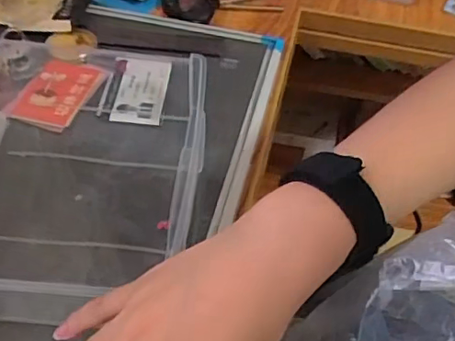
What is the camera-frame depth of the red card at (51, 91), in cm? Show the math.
Edge pixels: (7, 116), (106, 72)
True size across the line of sight ≈ 9.6 cm
Apparent size = √((106 - 7)² + (116 - 72)²) = 108 px
Focal length ≈ 520 px
Depth = focal length · true size / apparent size = 520 · 9.6 / 108 = 46.2 cm
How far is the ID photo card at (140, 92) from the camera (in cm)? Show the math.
Edge pixels: (148, 59), (134, 124)
True size across the line of sight ≈ 6.1 cm
Apparent size = √((148 - 134)² + (124 - 59)²) = 66 px
Depth = focal length · true size / apparent size = 520 · 6.1 / 66 = 48.1 cm
